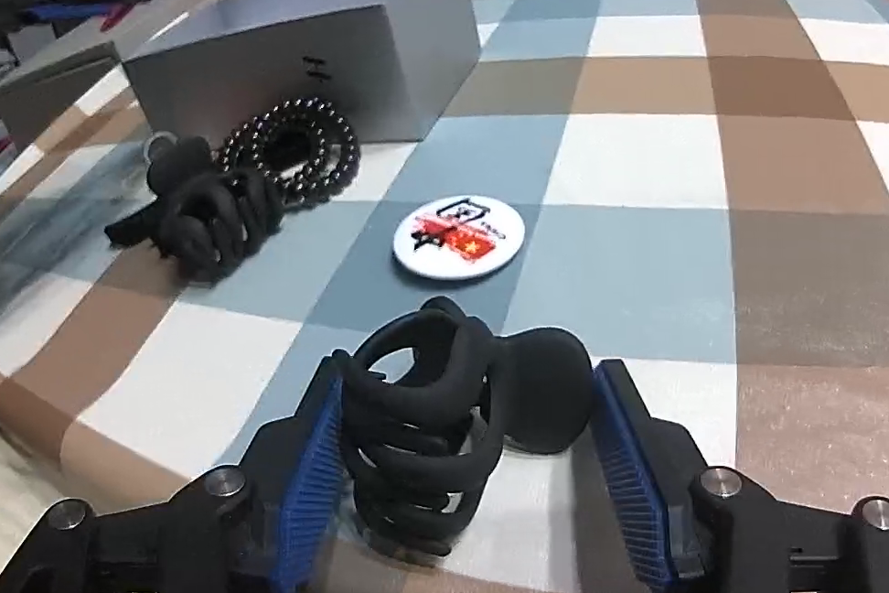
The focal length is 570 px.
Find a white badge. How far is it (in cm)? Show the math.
Position in the image: (458, 237)
Edges: (392, 244), (525, 232)
Size in pixels = √((525 − 392)² + (244 − 232)²) = 134 px
Physical size ≈ 4.4 cm
Distance from the camera = focal length × physical size ÷ size in pixels = 570 × 4.4 ÷ 134 = 18.7 cm
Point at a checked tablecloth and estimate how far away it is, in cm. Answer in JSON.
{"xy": [735, 102], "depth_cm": 22.5}
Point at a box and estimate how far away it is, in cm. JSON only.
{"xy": [315, 66], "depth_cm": 23.6}
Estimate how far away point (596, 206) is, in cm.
18.9
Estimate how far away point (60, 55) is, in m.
0.559
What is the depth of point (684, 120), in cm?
22.2
